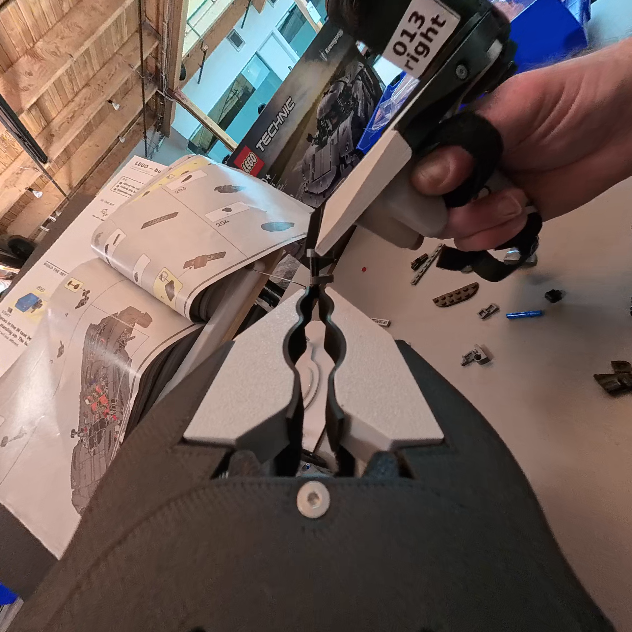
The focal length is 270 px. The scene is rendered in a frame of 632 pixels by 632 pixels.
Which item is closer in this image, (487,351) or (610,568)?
(610,568)

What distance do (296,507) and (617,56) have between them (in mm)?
226

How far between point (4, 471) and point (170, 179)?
37.2 centimetres

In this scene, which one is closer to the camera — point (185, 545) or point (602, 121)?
point (185, 545)

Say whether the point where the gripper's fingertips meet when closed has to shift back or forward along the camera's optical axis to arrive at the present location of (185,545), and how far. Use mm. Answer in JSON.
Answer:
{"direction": "back", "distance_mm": 108}

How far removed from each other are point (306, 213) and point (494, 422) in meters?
0.312

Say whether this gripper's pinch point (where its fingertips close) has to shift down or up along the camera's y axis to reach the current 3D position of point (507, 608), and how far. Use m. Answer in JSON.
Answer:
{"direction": "down", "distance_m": 0.057}

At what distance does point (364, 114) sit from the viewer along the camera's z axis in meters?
0.554

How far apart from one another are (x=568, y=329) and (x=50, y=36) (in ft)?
18.449

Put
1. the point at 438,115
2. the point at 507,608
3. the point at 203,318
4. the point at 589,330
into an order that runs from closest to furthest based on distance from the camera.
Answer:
1. the point at 507,608
2. the point at 438,115
3. the point at 589,330
4. the point at 203,318

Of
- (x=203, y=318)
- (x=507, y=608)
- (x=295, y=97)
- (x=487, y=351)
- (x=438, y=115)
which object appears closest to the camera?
(x=507, y=608)

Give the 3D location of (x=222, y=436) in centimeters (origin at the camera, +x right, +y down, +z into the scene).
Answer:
(-2.3, 2.9, 6.4)

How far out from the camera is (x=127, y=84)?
15.982ft

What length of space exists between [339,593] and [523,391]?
22.4 cm

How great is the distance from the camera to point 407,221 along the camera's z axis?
0.462 ft

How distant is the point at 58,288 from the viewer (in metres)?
0.313

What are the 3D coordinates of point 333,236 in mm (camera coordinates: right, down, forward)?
(9, -39, 132)

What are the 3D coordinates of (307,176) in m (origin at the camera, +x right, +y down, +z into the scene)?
(-0.016, -0.263, 0.500)

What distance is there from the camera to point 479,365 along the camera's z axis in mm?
233

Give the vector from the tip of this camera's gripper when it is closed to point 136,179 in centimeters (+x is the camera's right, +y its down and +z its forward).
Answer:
(-26.7, -18.7, 24.2)

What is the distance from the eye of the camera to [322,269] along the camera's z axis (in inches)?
22.44

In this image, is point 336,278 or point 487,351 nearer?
point 487,351

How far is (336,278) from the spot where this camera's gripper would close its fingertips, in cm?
36.5

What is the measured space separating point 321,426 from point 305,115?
1.738 ft

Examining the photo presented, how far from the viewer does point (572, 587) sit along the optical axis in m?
0.042

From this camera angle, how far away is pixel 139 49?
443.4 centimetres

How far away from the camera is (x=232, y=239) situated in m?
0.293
